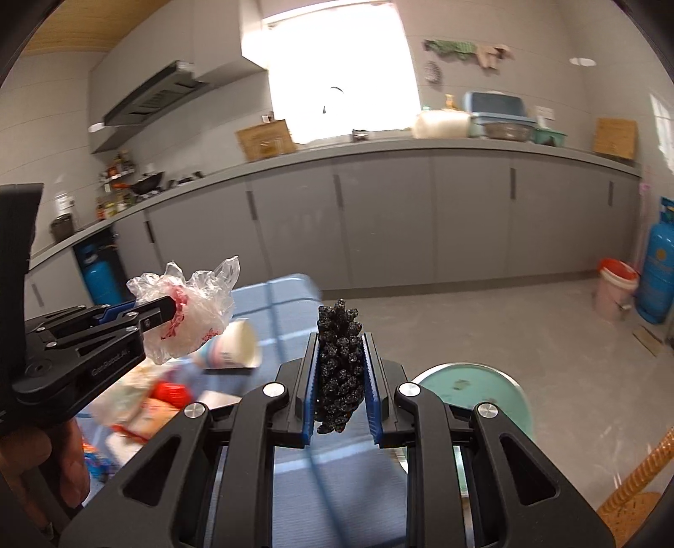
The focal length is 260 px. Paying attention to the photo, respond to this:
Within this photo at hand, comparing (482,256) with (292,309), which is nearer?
(292,309)

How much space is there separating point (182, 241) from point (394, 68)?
67.46 inches

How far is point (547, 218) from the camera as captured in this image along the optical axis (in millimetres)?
986

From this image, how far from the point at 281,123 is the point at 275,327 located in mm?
1428

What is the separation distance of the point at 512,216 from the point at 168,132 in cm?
249.1

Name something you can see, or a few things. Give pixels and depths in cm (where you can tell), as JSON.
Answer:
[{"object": "paper cup", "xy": [236, 346], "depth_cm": 30.1}, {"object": "blue gas cylinder", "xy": [657, 274]}, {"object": "black mesh scrubber", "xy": [340, 358]}, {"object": "mint stool", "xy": [476, 392], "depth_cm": 38.6}]

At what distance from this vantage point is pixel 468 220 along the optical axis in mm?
1082

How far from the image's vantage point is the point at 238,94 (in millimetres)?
1414

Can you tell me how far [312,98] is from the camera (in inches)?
55.05

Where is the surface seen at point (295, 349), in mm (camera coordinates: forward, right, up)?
(357, -60, -102)

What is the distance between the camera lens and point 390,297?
134.7cm

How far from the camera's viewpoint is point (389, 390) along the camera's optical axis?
0.080 metres

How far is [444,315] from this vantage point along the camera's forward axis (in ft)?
3.750

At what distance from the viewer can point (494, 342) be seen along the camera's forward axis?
92.1 cm

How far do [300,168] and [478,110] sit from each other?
1.073m

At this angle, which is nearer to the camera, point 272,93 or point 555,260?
point 555,260

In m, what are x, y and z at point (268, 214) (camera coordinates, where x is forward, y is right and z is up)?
(1.213, -0.339, 0.308)

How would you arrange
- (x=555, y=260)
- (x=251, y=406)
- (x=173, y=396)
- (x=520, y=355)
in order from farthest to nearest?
(x=555, y=260) → (x=520, y=355) → (x=173, y=396) → (x=251, y=406)
